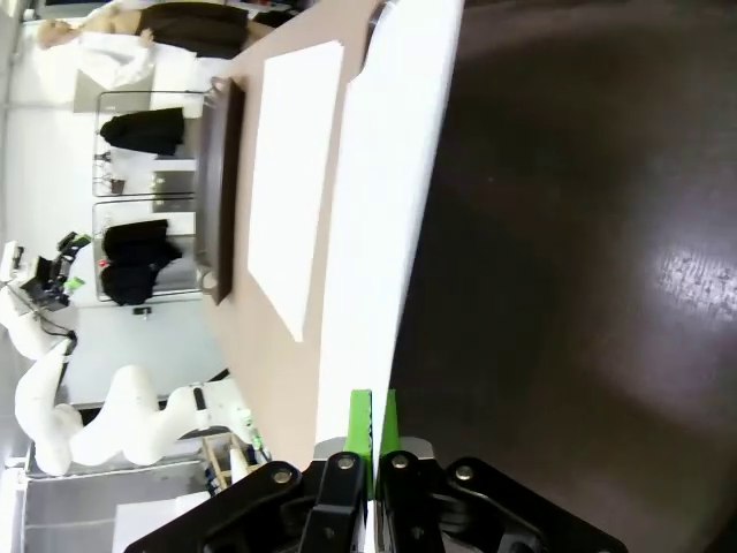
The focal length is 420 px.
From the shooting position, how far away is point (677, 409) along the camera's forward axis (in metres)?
0.121

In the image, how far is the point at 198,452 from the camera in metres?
4.156

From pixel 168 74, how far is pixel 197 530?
14.817 feet

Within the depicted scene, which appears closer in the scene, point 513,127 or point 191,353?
point 513,127

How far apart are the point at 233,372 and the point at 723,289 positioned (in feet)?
2.538

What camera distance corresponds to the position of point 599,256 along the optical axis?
5.92 inches

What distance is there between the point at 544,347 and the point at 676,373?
65 millimetres

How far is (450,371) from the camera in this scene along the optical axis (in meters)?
0.233

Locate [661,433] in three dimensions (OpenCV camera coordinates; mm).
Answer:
(112, 56, 127)

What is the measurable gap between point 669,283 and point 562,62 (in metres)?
0.105

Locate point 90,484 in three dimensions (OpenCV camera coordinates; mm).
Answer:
(-2936, 2024, 3284)

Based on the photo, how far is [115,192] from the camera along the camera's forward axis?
3624 millimetres

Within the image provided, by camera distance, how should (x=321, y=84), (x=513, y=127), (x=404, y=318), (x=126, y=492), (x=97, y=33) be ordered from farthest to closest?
1. (x=126, y=492)
2. (x=97, y=33)
3. (x=321, y=84)
4. (x=404, y=318)
5. (x=513, y=127)

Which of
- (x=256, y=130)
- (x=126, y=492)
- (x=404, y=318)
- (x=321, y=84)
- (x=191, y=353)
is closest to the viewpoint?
(x=404, y=318)

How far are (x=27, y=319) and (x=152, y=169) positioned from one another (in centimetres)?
370.4

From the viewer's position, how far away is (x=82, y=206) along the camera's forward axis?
138.47 inches

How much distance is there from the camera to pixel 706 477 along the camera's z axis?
0.353 feet

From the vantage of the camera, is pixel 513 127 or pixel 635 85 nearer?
pixel 635 85

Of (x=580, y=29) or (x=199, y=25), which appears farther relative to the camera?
(x=199, y=25)

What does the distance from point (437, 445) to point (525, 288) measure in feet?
0.394

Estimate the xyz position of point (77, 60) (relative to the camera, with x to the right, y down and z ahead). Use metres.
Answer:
(-1.552, -1.210, 1.547)

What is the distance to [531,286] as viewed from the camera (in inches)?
7.17

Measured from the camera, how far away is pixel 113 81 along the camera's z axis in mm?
1662
